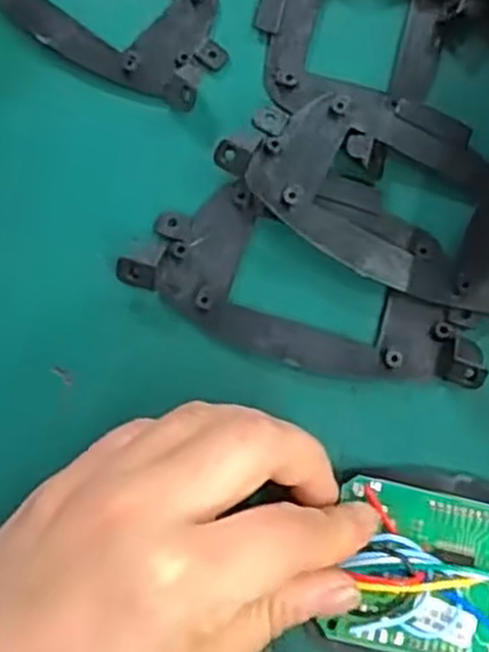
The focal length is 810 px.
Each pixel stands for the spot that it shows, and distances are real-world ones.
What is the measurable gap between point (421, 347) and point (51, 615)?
0.477 feet

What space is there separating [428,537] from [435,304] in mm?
78

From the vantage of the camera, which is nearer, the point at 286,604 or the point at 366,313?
the point at 286,604

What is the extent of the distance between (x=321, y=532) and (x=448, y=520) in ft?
0.167

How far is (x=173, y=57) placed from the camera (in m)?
0.305

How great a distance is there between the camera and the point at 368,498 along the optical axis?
0.261 metres

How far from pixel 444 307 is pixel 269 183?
7.6 centimetres

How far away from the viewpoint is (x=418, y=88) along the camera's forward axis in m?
0.301

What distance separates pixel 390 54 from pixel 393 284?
9.5cm

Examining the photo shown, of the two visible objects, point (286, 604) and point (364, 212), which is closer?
point (286, 604)

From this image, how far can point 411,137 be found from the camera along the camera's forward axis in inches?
11.54

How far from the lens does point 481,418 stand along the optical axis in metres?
0.275

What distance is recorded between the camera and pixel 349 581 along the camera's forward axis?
0.243m

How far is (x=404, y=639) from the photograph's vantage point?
25.4cm

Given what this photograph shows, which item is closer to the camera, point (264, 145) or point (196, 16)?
point (264, 145)

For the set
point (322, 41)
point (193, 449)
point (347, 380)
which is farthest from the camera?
point (322, 41)

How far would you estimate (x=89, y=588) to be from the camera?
0.203 meters

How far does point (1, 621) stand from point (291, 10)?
23.5 centimetres

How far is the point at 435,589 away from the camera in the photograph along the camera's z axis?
0.252 meters

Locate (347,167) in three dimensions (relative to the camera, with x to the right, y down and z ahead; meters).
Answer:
(0.037, -0.058, 0.289)

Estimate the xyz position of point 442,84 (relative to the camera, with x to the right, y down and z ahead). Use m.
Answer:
(0.077, -0.094, 0.302)

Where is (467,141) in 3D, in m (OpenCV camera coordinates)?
(0.084, -0.069, 0.294)

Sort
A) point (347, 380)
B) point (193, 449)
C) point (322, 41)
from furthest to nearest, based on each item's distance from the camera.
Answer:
point (322, 41) > point (347, 380) > point (193, 449)
